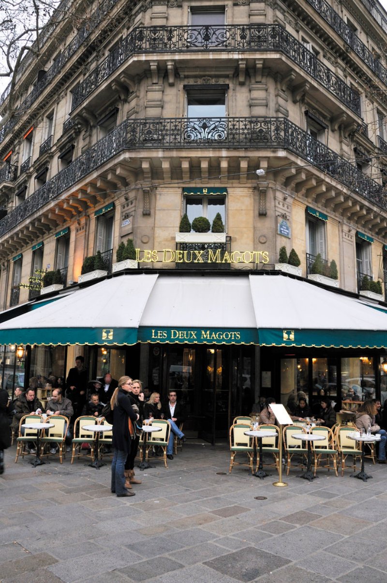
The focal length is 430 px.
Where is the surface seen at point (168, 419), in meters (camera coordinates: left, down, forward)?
(0.58, 2.97, 10.01)

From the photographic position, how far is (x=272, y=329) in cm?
862

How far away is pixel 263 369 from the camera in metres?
11.8

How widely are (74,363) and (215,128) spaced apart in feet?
27.5

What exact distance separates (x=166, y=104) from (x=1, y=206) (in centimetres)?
1512

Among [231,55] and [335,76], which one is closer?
[231,55]

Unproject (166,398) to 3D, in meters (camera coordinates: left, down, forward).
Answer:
(0.71, 2.82, 11.36)

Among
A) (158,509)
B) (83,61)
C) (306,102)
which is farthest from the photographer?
(83,61)

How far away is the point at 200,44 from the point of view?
12.4 meters

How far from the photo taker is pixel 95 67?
51.4ft

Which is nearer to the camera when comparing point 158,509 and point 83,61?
point 158,509

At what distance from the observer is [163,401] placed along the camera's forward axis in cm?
1135

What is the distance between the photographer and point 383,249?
16.9 metres

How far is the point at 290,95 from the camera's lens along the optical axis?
42.4 feet

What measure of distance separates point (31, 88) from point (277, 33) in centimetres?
1423

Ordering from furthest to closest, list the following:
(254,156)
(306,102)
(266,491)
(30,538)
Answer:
(306,102)
(254,156)
(266,491)
(30,538)

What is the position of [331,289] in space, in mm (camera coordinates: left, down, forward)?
(-4117, -72, 12891)

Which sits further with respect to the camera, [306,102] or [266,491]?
[306,102]

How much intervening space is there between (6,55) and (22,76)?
12.8 metres

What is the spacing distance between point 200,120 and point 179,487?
368 inches

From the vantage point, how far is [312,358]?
41.1 feet

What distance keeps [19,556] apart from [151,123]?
10.5 m

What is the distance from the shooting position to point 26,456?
9.12m
